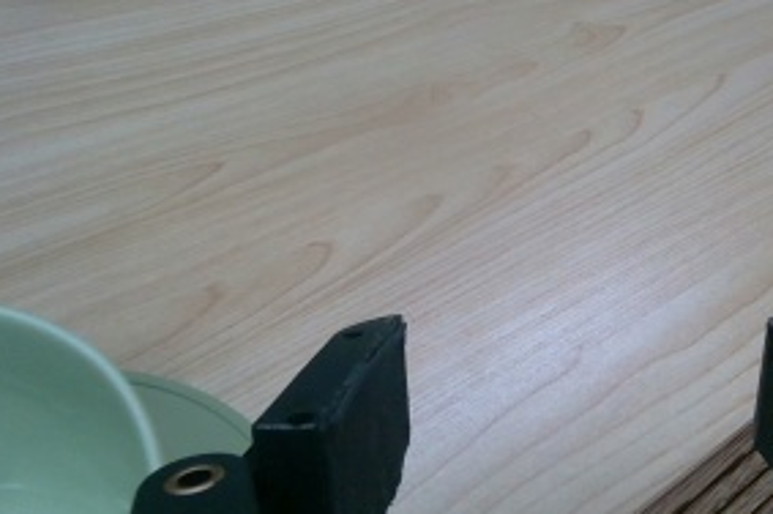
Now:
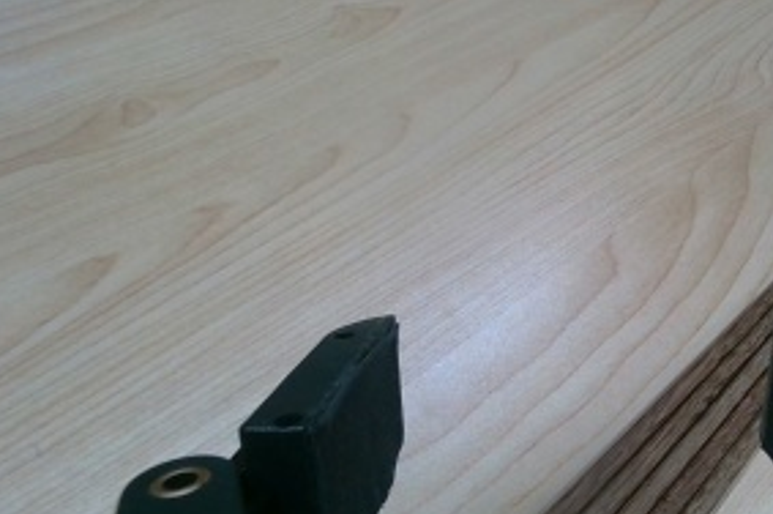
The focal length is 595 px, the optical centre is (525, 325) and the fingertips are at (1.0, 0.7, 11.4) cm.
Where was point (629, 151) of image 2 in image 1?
out of view
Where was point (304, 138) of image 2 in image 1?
[563, 122]
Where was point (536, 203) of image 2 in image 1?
[748, 185]
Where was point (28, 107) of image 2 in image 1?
[368, 87]
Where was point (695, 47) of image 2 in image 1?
out of view
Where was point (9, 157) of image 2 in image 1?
[362, 121]
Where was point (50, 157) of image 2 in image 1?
[389, 122]
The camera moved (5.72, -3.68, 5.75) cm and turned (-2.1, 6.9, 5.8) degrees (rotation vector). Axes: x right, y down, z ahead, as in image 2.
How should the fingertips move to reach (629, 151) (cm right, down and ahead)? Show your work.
In image 1: out of view, so can't triangulate
Depth ~ 24.6 cm
Right of the camera = (x - centre x) * depth / focal length = (629 - 525) * 24.6 / 595 = 4.3 cm
Down from the camera = (y - centre y) * depth / focal length = (151 - 325) * 24.6 / 595 = -7.2 cm
Offset = (right, down, depth) - fingertips = (4.3, -7.2, 24.6) - (1.0, 0.7, 11.4) = (3.3, -7.9, 13.2) cm
Between the fingers? no
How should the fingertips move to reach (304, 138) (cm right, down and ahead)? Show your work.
In image 1: (563, 122)
Lens distortion: small
Without the rotation = (563, 122) rotated by (2.1, -6.9, -5.8) degrees = (469, 98)
Shift in x = 469 - 304 = 165 px
Pixels from centre = 469 - 525 = -56 px
Depth = (focal length * move right - pixels from centre * move ahead) / shift = (595 * 5.72 - (-56) * 5.75) / 165 = (3403.4 - (-322)) / 165 = 3725.4 / 165 = 22.6 cm
Right of the camera = (x - centre x) * depth / focal length = (304 - 525) * 22.6 / 595 = -8.4 cm
Down from the camera = (y - centre y) * depth / focal length = (138 - 325) * 22.6 / 595 = -7.1 cm
Offset = (right, down, depth) - fingertips = (-8.4, -7.1, 22.6) - (1.0, 0.7, 11.4) = (-9.4, -7.8, 11.2) cm
Between the fingers? no
